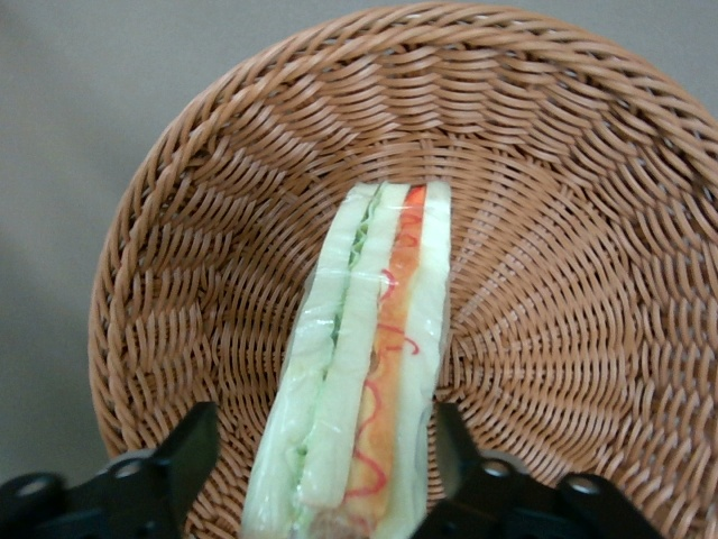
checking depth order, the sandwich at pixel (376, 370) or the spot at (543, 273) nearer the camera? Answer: That's the sandwich at pixel (376, 370).
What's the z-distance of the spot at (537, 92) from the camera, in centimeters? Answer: It's about 17.5 cm away.
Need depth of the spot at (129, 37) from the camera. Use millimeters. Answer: Around 219 mm.
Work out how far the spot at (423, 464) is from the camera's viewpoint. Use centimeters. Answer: It's 13.1 cm away.
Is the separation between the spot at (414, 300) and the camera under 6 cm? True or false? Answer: False.
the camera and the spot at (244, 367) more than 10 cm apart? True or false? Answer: True.
